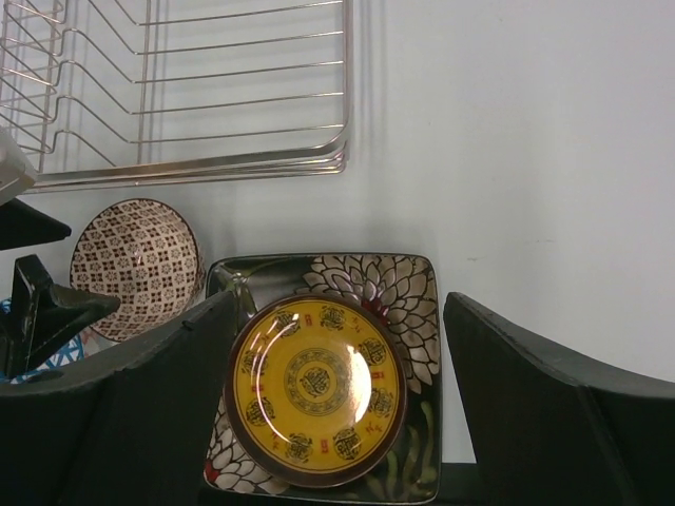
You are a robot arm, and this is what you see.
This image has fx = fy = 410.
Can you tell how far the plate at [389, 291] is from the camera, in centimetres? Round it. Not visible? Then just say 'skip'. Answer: 33 cm
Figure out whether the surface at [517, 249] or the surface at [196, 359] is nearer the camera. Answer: the surface at [196, 359]
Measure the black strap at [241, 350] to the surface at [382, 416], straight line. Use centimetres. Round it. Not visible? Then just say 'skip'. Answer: skip
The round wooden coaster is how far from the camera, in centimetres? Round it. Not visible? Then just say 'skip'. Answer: skip
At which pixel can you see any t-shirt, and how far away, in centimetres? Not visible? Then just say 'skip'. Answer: skip
